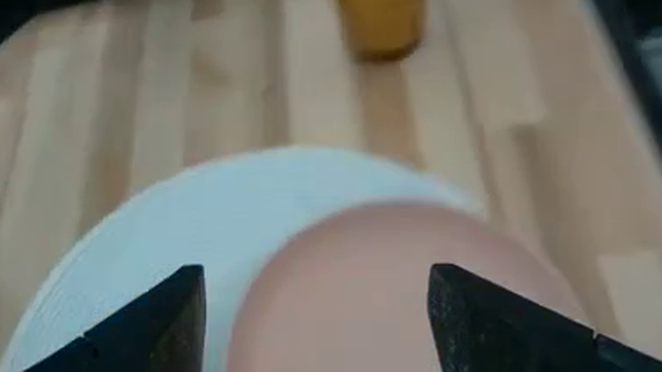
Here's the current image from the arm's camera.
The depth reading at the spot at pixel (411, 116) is 41.8 cm.
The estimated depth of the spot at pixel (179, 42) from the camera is 50.0 cm.
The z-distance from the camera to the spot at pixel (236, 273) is 37.3 cm.
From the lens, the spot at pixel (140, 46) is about 50.6 cm away.
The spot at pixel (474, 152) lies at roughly 39.4 cm from the camera.
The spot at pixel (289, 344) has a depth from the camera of 33.5 cm.
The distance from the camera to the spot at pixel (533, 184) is 37.5 cm.
